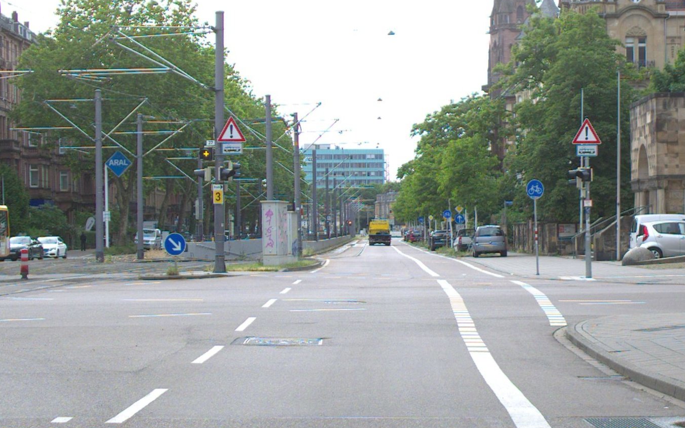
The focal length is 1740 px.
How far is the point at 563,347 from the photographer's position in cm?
2211

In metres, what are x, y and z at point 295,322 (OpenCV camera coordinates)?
(-0.72, 1.65, 26.59)

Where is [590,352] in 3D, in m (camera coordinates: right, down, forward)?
(3.11, 1.73, 21.75)

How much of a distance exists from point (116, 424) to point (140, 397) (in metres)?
2.11

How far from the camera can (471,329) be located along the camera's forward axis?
25.3 m

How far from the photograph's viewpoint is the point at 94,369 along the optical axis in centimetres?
1784

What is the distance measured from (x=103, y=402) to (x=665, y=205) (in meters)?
64.4

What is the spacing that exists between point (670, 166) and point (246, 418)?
6022 cm

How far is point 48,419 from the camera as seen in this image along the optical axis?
1337 centimetres

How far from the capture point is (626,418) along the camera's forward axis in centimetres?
1345

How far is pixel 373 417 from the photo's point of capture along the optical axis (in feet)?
44.4

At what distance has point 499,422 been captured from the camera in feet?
43.3

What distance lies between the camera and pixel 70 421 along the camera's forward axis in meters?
13.1

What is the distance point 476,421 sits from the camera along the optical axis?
13297 millimetres

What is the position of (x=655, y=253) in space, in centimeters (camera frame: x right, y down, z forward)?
(1120, 142, 6185)

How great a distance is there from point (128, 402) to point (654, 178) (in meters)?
64.0

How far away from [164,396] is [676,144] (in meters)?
58.7

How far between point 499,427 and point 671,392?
3.79 meters
